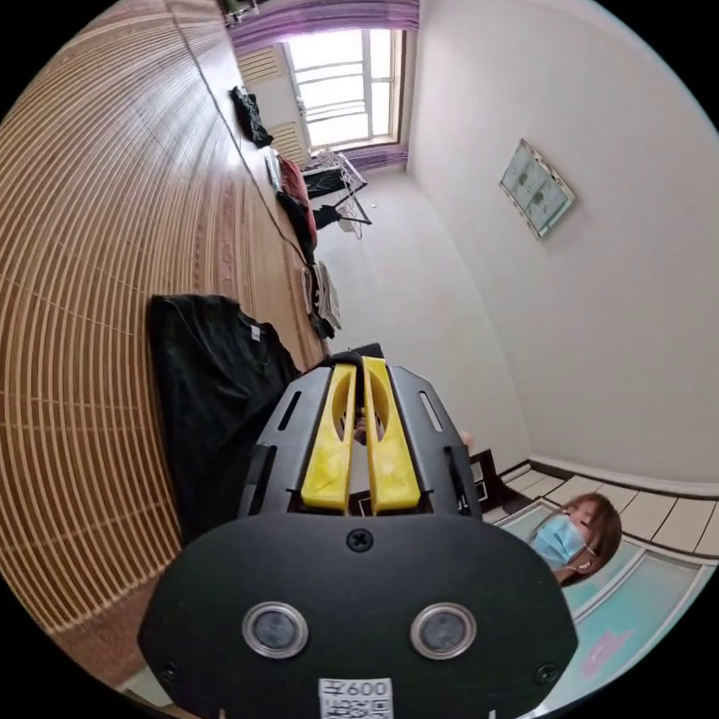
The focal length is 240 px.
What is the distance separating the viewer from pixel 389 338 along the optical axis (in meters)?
3.246

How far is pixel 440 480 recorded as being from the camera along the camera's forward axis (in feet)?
0.217

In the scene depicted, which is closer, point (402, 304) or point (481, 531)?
point (481, 531)

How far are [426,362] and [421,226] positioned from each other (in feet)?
7.376

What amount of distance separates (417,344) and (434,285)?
933 millimetres

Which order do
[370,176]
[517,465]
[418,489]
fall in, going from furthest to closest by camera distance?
[370,176] > [517,465] > [418,489]

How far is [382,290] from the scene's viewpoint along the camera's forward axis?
3365 mm

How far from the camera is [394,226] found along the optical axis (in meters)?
3.537

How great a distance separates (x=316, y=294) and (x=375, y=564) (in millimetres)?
1413

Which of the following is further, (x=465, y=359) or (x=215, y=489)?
(x=465, y=359)

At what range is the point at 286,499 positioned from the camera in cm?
6.1

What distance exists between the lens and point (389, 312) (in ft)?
10.828

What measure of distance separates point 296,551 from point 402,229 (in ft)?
13.626

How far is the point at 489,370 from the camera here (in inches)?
117.33

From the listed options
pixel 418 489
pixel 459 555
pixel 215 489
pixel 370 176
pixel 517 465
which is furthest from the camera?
pixel 370 176

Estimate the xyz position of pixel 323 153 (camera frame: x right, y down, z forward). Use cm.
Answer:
(-58.0, -331.7, 296.6)

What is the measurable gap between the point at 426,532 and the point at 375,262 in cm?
373.8

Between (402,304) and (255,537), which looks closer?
(255,537)

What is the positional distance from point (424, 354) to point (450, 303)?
85.4cm

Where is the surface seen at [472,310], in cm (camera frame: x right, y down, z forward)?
(161.3, -70.9, 315.3)

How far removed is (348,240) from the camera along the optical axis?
11.648 feet

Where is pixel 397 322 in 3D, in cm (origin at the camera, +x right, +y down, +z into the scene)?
(53.3, -51.2, 326.6)

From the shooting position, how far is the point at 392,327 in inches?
128.48
